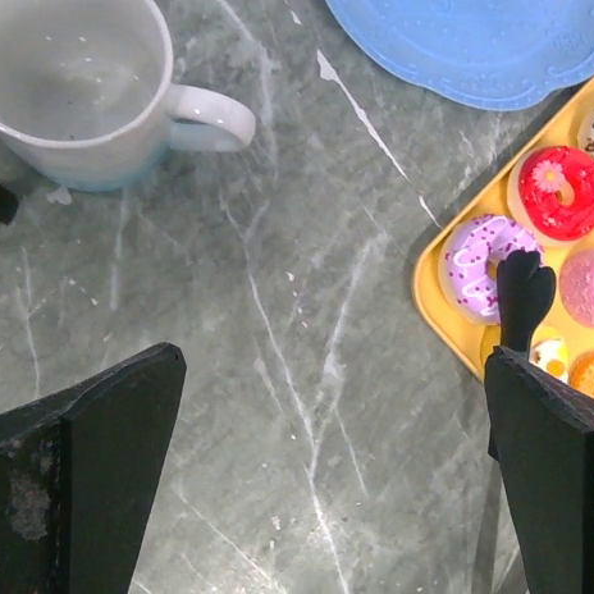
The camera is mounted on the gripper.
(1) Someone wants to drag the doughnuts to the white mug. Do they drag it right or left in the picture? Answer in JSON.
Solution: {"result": "left"}
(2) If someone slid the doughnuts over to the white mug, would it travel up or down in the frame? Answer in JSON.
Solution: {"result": "up"}
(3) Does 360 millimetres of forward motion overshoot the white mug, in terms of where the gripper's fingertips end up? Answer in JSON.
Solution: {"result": true}
